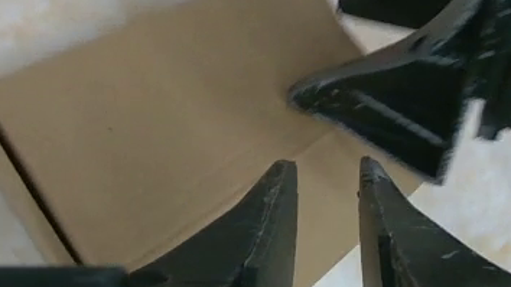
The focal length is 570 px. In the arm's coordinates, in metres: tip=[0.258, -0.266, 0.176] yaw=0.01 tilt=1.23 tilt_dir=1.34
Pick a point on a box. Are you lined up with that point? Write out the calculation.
Box: at (123, 140)
Spot straight below the gripper: (182, 208)
Offset right in the image ≈ -0.026 m
Offset up in the image ≈ 0.026 m
Image right, in the arm's axes = (cos(yaw), sin(yaw)) = (cos(0.01), sin(0.01)) = (1.000, 0.010)
Image up, in the arm's axes = (-sin(yaw), cos(yaw)) = (-0.010, 1.000)
Move = offset right · image right + offset up · image up = -0.026 · (1.000, 0.010) + 0.026 · (-0.010, 1.000) = (-0.026, 0.026) m
Goal = tip + move = (0.258, -0.266) + (-0.026, 0.026) = (0.232, -0.240) m
Distance to move = √((-0.026)² + 0.026²) = 0.037 m
Lined up (within 0.02 m)? 0.037 ≥ 0.02, so no
